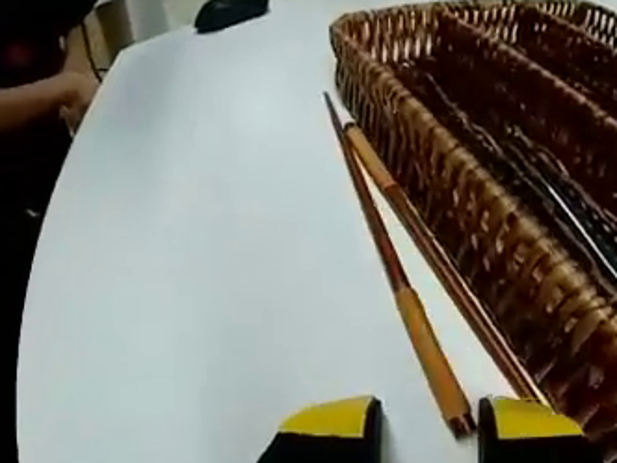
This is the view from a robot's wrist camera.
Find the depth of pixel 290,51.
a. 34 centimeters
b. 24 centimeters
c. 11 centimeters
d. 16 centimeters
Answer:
a.
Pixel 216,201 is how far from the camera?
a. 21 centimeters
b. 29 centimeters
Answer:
a.
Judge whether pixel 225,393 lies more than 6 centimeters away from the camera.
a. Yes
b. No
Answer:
a.
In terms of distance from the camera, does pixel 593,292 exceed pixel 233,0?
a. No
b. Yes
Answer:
a.
